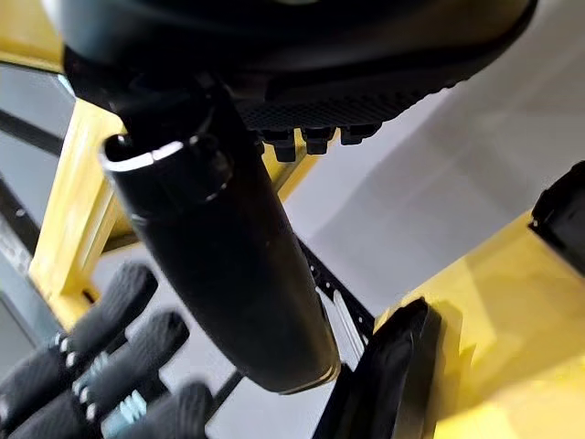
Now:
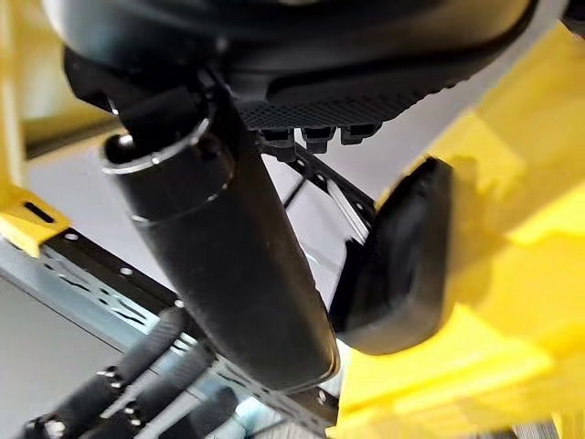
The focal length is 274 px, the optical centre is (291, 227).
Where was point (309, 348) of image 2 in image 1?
on the gripper
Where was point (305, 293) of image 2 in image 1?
on the gripper
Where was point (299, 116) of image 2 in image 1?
on the gripper
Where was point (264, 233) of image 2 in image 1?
on the gripper
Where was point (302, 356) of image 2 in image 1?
on the gripper
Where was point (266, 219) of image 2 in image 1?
on the gripper
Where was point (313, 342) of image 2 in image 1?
on the gripper
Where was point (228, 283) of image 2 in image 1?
on the gripper
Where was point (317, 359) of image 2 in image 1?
on the gripper
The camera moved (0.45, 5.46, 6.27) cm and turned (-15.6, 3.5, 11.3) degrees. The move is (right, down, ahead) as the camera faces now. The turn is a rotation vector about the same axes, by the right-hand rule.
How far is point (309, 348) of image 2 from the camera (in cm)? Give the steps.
Match in image 1: it moves with the camera, so can't triangulate
Depth ~ 7.9 cm
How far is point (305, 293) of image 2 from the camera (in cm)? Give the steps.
Match in image 1: it moves with the camera, so can't triangulate
Depth ~ 7.0 cm
